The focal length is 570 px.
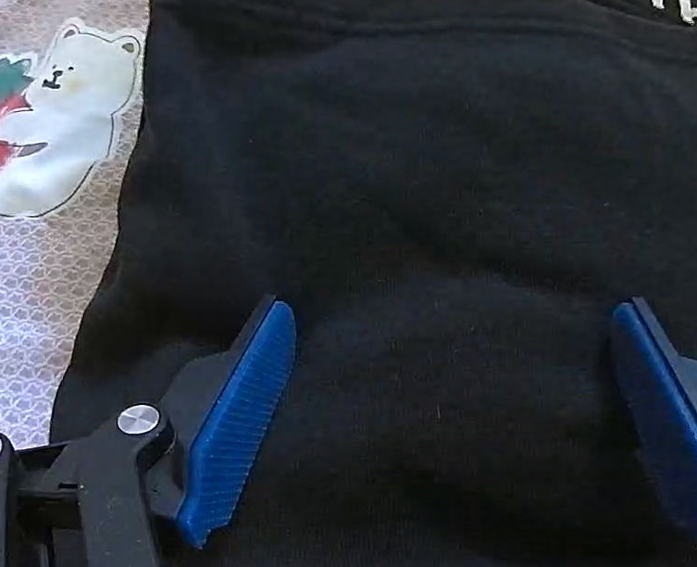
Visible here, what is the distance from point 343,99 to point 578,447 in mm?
93

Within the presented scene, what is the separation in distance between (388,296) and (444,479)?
38mm

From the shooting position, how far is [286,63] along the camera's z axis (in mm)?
138

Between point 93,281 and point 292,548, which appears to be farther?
point 93,281

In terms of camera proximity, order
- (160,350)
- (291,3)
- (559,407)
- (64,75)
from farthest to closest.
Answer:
(64,75) → (291,3) → (160,350) → (559,407)

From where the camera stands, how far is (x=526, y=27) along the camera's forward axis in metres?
0.141

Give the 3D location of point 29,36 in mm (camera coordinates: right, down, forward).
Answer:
(-137, -91, 193)

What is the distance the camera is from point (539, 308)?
11.0cm

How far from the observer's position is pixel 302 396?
110 mm

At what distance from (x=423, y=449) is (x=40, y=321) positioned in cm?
11.1

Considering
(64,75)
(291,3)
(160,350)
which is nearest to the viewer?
(160,350)

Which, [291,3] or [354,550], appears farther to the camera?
[291,3]

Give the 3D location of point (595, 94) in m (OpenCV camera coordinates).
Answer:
(0.062, -0.047, 0.129)

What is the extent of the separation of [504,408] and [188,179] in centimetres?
8.2

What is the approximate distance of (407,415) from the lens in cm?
10.3

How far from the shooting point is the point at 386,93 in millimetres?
131

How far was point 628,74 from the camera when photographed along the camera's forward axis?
0.133m

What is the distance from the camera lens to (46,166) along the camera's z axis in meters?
0.168

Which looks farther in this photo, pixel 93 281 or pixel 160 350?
pixel 93 281

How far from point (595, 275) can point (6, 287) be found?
15.9cm

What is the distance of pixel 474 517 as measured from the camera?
0.098 metres

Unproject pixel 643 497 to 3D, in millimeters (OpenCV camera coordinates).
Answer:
(53, 44, 94)

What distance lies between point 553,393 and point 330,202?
60mm
